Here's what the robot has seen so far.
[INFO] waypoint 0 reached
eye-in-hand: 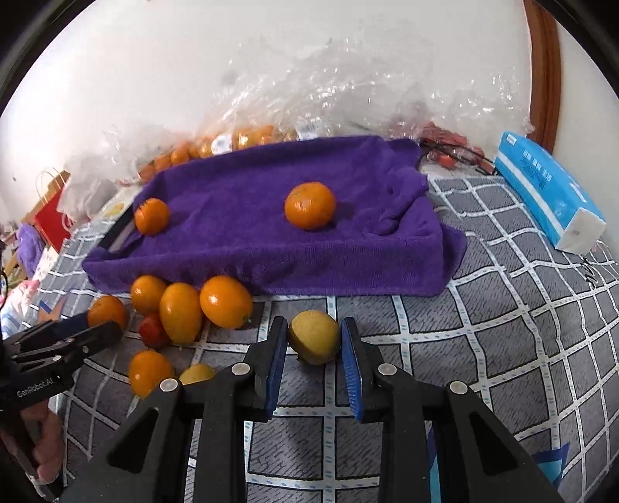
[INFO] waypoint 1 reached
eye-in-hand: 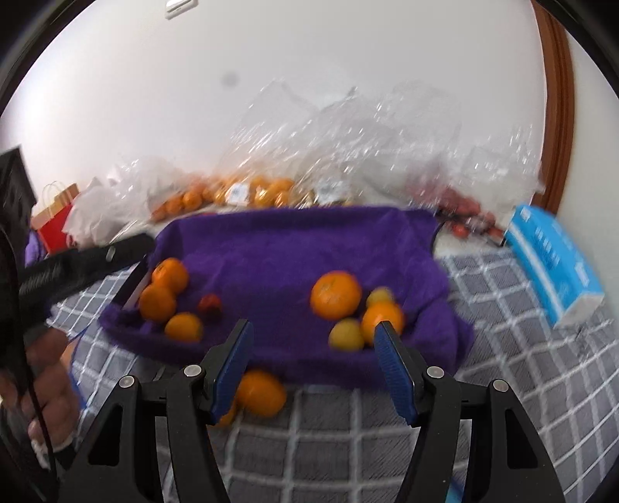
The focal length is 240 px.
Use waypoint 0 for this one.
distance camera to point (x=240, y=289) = 14.0 cm.
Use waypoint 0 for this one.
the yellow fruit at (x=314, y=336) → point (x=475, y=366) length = 9.2 cm.
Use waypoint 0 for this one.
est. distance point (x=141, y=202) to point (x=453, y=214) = 36.1 cm.
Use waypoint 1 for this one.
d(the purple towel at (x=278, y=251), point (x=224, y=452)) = 22.4 cm.
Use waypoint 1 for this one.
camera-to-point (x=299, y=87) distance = 34.5 cm.
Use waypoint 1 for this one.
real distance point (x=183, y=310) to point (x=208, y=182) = 31.9 cm.
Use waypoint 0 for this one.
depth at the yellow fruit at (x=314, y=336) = 11.0 cm.
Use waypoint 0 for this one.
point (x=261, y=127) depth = 35.3 cm.
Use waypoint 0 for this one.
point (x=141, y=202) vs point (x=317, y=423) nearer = Point (x=317, y=423).
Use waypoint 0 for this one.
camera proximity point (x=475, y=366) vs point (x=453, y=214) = Point (x=475, y=366).
